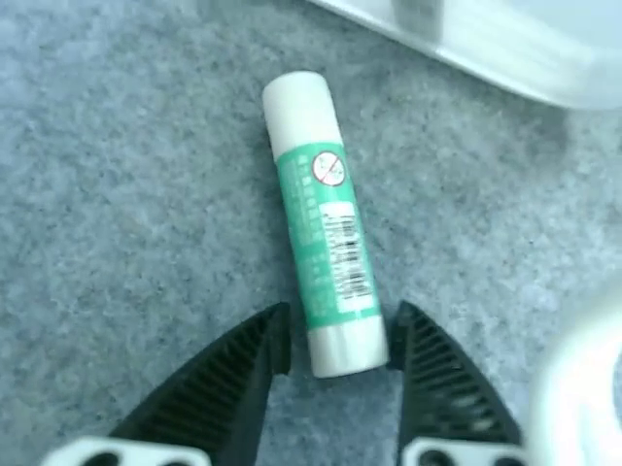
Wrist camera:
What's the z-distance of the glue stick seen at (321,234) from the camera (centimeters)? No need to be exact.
12 cm
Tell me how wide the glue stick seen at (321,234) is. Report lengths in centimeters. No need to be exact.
2 cm
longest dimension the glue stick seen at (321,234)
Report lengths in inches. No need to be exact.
3 in
